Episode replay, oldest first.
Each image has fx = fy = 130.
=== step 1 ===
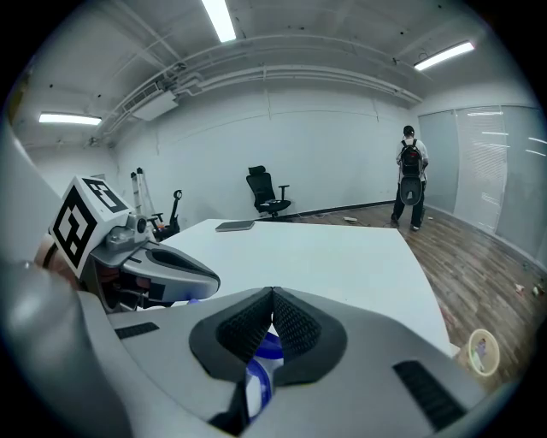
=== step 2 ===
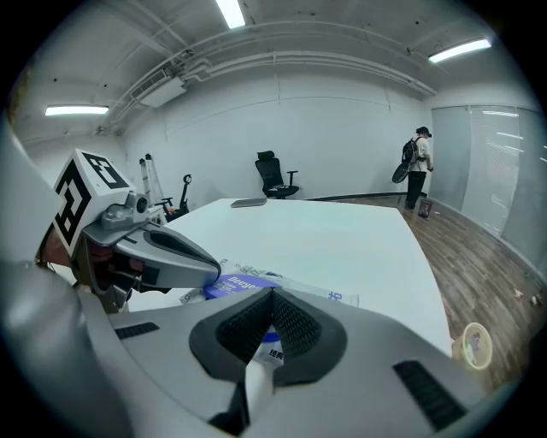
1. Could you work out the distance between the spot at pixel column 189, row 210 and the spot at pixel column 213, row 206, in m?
2.76 m
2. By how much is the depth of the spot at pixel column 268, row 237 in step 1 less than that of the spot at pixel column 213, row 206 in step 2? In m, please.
0.23 m
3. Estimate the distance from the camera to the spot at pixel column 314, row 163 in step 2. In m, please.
2.33 m
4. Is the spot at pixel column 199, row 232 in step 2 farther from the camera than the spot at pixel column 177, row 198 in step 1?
no
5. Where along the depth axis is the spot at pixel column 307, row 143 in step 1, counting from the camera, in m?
2.19 m
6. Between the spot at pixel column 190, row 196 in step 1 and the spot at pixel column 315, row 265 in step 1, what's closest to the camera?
the spot at pixel column 315, row 265 in step 1
